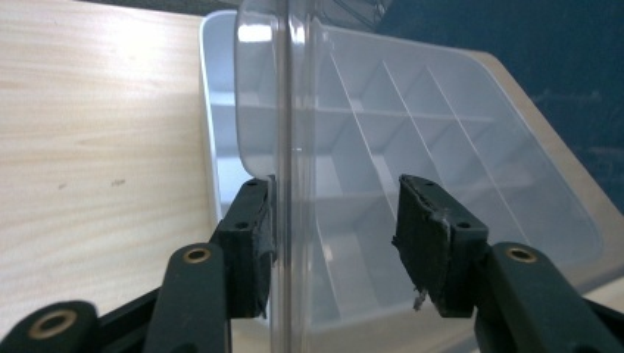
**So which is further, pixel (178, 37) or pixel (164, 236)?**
pixel (178, 37)

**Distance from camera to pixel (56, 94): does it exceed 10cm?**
Yep.

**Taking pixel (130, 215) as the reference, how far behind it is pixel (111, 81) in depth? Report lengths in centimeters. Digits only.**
4.9

